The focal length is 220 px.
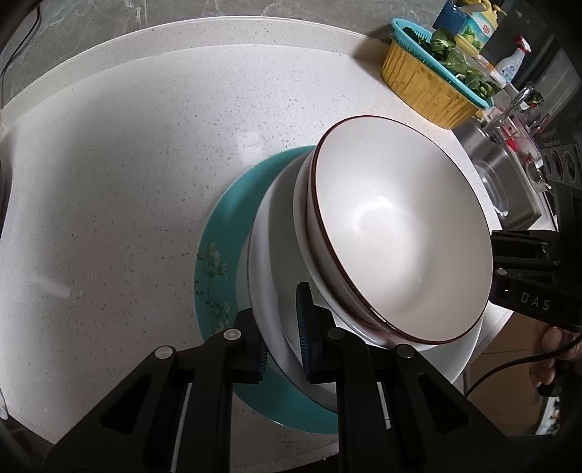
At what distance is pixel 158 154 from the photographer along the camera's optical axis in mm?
184

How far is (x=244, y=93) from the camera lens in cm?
24.1

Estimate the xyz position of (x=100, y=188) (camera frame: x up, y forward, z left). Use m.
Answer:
(0.044, 0.159, 0.179)

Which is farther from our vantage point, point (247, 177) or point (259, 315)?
point (247, 177)

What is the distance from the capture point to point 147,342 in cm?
12.5

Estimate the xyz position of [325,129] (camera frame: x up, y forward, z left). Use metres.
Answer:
(0.121, 0.238, -0.047)

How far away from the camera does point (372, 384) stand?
5.1cm

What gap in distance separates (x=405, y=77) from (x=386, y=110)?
0.423 feet

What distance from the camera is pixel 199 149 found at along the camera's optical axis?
19.4 centimetres

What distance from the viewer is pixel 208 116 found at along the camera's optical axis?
0.700ft

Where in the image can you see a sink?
(509, 163)

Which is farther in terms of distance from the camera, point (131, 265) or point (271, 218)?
point (131, 265)

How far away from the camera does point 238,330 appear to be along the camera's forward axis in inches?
3.15

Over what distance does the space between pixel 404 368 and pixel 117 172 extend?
0.839 ft

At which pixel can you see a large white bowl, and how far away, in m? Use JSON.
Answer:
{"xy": [269, 291], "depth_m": 0.091}

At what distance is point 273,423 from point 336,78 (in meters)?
0.452

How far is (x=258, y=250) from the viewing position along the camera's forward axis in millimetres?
95

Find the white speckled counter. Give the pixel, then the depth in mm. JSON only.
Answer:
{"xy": [145, 163], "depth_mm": 178}

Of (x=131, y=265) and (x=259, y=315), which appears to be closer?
(x=259, y=315)

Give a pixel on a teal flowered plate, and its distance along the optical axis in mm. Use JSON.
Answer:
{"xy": [215, 269], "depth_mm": 151}

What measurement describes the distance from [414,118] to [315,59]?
0.698 ft
